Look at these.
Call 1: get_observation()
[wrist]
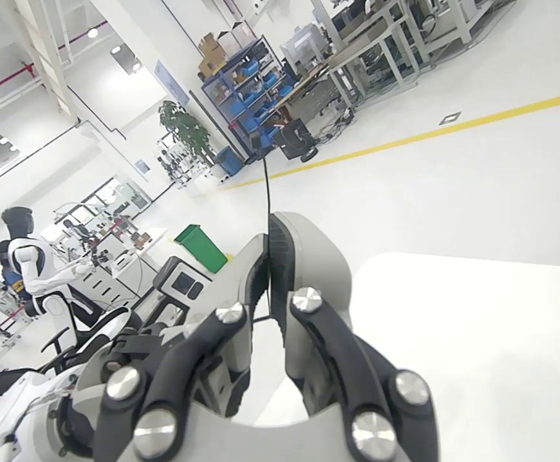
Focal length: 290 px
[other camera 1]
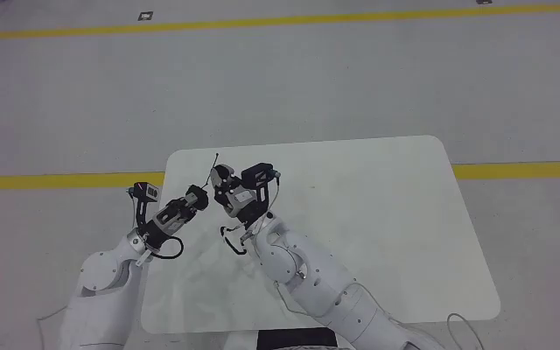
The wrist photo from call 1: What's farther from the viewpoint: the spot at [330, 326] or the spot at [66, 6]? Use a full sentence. Comparing the spot at [330, 326] with the spot at [66, 6], the object at greater depth is the spot at [66, 6].
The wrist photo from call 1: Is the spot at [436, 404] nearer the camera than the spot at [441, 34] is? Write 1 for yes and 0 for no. 1
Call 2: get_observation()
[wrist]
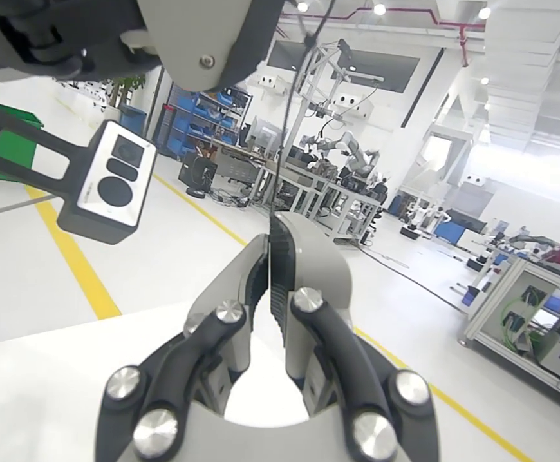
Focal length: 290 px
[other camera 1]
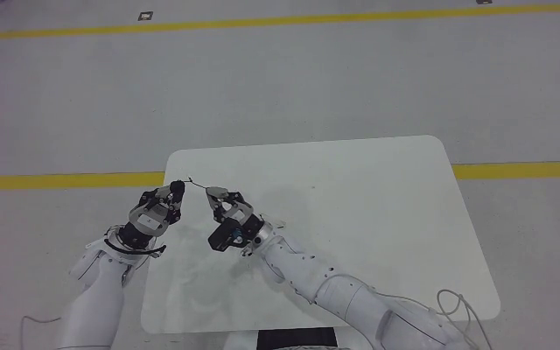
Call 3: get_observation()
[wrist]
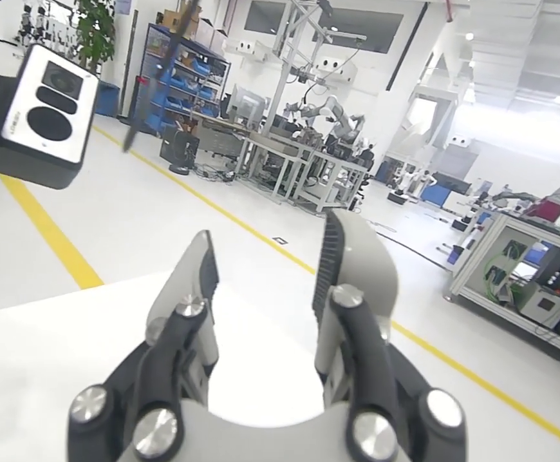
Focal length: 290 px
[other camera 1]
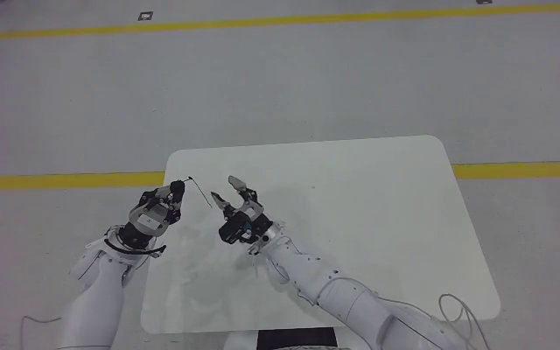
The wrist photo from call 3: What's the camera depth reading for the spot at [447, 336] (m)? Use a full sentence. The distance from the camera to the spot at [447, 336] is 2.11 m.
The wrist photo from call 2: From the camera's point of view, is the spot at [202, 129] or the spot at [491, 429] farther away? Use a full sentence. Comparing the spot at [491, 429] with the spot at [202, 129], the object at greater depth is the spot at [202, 129].
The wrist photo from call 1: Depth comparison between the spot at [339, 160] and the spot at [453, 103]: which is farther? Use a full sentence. Comparing how far the spot at [339, 160] and the spot at [453, 103] are from the camera, the farther is the spot at [339, 160].
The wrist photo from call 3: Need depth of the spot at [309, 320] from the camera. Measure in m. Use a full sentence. The distance from the camera to the spot at [309, 320] is 1.72 m.
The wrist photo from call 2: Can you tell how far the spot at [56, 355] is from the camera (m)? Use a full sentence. The spot at [56, 355] sits 0.32 m from the camera.
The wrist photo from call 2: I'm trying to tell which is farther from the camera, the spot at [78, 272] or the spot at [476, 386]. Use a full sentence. Given the spot at [78, 272] and the spot at [476, 386], the farther one from the lens is the spot at [476, 386].
